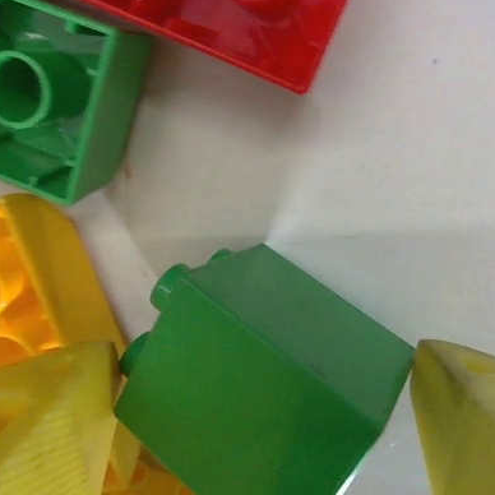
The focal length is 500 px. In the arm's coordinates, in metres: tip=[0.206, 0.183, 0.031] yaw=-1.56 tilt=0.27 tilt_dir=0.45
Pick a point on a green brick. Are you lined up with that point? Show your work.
Green brick: at (277, 406)
Where the gripper would land: (267, 368)
Offset right in the picture ≈ 0.003 m
Offset up in the picture ≈ 0.003 m
Picture right, in the arm's axes = (cos(yaw), sin(yaw)) = (cos(-1.56), sin(-1.56)) = (0.011, -1.000)
Picture up, in the arm's axes = (-sin(yaw), cos(yaw)) = (1.000, 0.011)
Move = offset right * picture right + offset up * picture up = 0.003 * (0.011, -1.000) + 0.003 * (1.000, 0.011) = (0.003, -0.003) m
New position = tip + move = (0.206, 0.183) + (0.003, -0.003) = (0.209, 0.180) m
Length of the move = sqrt(0.003^2 + (-0.003)^2) = 0.004 m
Lined up (within 0.02 m)? 0.004 < 0.02, so yes
